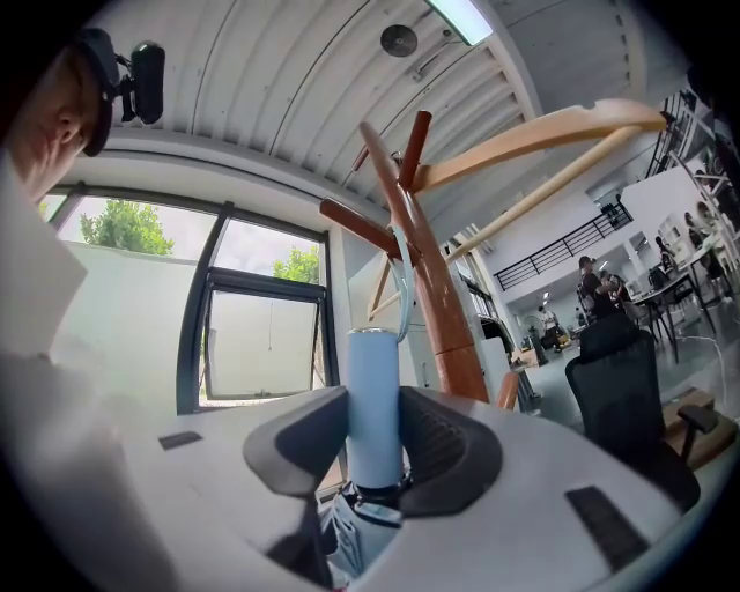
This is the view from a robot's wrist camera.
Seen from the camera, the surface at (445, 297) lies at a depth of 0.13m.
The distance from the camera to the surface at (390, 371) is 0.10m.
The surface at (310, 155) sits 1.23m from the camera.
Seen from the camera, the surface at (382, 239) lies at a depth of 0.14m.
Relative to the camera, the surface at (445, 215) sits at a depth of 2.03m.
Relative to the camera, the surface at (304, 347) sits at a depth of 1.36m.
The surface at (445, 297) and the surface at (390, 371) are 0.07m apart.
The Euclidean distance from the surface at (304, 347) to the surface at (319, 200) measures 1.31m.
